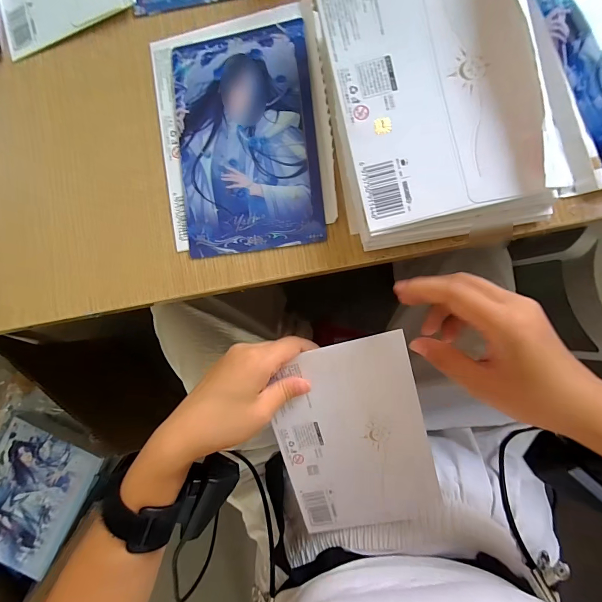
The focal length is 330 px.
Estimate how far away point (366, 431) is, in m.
0.283
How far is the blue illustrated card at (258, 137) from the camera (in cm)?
25.8
